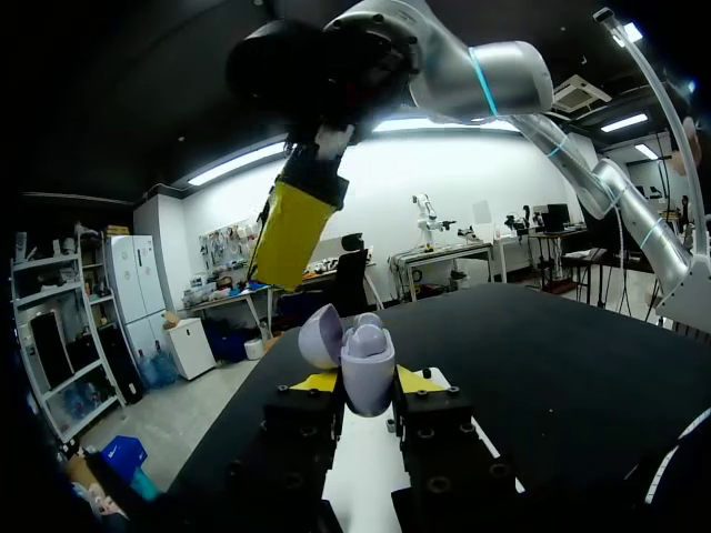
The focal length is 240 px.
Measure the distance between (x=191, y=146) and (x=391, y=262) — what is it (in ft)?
10.860

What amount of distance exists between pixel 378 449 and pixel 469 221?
133.38 inches

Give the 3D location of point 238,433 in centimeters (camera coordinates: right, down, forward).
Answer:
(-17.3, 20.0, 21.8)

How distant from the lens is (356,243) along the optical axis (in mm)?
2086

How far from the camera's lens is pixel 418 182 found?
10.012 ft

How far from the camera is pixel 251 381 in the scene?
1.189ft

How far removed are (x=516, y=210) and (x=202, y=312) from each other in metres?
5.030

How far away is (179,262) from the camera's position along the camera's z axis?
2.680m

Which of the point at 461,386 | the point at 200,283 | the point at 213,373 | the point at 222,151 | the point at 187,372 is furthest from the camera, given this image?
the point at 200,283

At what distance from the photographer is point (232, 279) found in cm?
301.6

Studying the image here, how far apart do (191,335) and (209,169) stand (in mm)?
2107

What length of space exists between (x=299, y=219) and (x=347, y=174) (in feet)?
10.717

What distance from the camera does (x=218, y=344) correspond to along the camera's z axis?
2.247 metres

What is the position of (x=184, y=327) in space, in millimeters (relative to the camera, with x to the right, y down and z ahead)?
(-2019, 515, 1905)

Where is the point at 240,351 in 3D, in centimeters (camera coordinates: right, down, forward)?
(-151.4, 83.2, 231.5)

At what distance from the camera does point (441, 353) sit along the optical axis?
0.352 meters

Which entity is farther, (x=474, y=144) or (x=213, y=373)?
(x=474, y=144)

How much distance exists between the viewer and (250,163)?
2887mm

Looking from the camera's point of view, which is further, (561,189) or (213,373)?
(561,189)

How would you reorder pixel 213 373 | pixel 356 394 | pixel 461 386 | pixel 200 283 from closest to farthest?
pixel 356 394 → pixel 461 386 → pixel 213 373 → pixel 200 283

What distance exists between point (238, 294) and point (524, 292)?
2790mm

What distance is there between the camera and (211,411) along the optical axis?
1.330 metres

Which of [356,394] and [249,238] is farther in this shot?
[249,238]
